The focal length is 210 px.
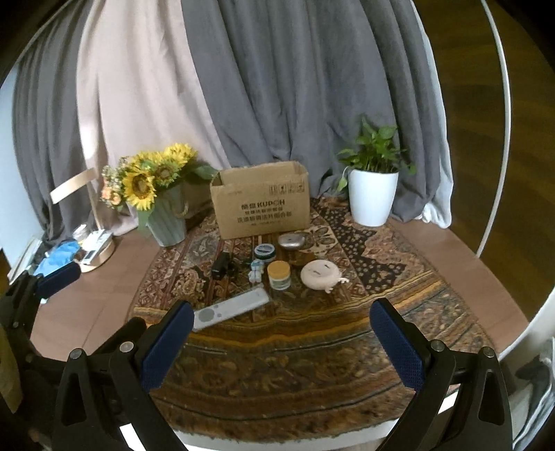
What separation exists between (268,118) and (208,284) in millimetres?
450

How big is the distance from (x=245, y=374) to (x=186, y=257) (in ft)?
1.097

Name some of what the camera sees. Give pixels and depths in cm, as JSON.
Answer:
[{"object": "patterned rug", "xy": [295, 364], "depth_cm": 25.6}]

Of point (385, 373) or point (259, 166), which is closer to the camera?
point (385, 373)

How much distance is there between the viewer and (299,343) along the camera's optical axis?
0.285 metres

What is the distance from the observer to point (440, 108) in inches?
14.99

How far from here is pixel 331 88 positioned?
49.7cm

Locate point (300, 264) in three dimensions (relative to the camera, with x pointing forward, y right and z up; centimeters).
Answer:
(43.3, 4.2, -5.5)

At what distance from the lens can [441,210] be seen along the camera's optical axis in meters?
0.496

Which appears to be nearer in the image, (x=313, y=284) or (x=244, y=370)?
(x=244, y=370)

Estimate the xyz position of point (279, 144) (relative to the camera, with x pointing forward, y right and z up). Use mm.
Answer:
(578, -2, 270)

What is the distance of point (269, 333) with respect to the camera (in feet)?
0.999

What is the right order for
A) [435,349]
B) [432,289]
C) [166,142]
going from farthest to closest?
[166,142]
[432,289]
[435,349]

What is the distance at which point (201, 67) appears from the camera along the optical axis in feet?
1.445

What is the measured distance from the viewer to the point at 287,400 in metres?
0.212

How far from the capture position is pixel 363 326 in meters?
0.294

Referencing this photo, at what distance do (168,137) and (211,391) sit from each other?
640mm

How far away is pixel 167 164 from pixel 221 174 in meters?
0.188
